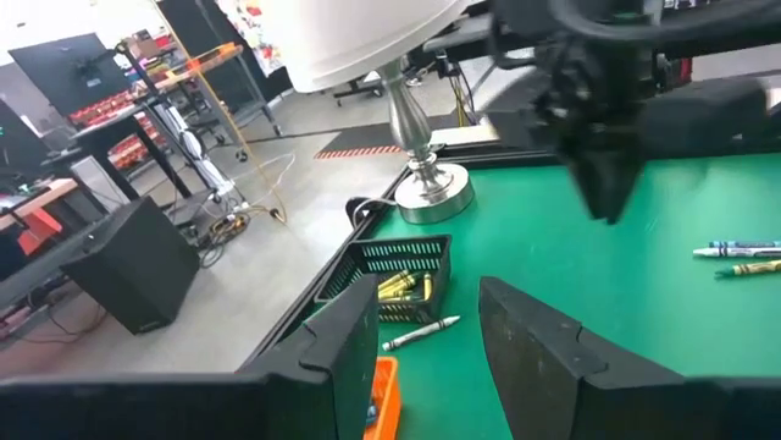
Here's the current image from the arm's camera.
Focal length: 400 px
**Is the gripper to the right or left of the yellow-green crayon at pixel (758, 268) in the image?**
Left

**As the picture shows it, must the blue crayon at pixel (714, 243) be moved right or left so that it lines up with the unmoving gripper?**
Left

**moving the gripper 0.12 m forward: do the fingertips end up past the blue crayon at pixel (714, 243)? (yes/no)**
No

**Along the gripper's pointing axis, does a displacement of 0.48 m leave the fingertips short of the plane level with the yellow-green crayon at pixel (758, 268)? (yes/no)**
No

